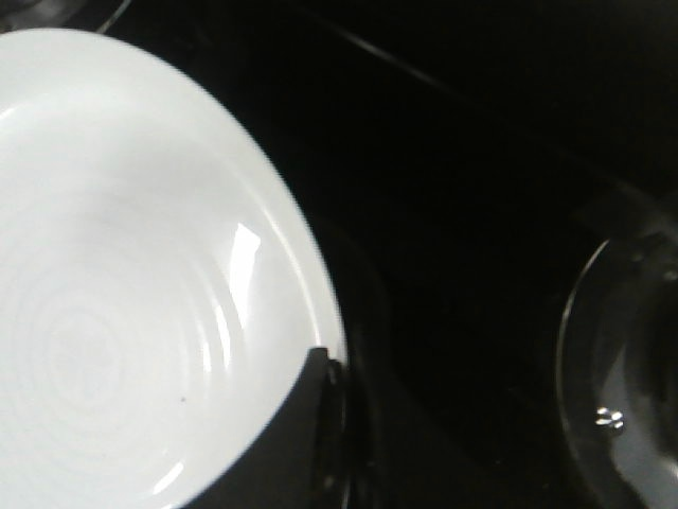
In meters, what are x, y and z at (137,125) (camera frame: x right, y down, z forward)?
(-0.055, -0.033, 0.147)

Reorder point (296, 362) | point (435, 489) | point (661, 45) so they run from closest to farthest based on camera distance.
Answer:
1. point (435, 489)
2. point (296, 362)
3. point (661, 45)

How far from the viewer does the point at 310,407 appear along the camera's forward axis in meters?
0.090

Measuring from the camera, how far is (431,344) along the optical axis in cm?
22.8

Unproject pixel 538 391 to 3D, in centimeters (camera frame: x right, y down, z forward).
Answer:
(8.6, 6.3, 22.2)

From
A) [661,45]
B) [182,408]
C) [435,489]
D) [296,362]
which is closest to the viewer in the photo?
[435,489]

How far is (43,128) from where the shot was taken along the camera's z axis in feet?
0.500

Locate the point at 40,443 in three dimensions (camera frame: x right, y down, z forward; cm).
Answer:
(-9.2, 6.3, 16.5)

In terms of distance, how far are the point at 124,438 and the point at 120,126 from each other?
0.306 ft

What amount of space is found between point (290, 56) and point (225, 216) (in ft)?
0.448

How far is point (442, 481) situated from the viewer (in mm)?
65

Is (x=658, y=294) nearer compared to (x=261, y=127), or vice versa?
(x=658, y=294)

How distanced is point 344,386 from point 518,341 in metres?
0.143

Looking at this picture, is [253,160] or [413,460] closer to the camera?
[413,460]

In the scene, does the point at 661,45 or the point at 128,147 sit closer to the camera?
the point at 128,147

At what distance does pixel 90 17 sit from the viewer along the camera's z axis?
264mm

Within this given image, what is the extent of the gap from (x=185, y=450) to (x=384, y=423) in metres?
0.098

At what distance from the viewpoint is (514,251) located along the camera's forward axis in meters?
0.230

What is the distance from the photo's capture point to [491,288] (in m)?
0.229

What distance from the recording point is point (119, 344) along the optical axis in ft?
0.525

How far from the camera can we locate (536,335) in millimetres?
225

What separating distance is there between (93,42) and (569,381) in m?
0.205

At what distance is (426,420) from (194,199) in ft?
0.311
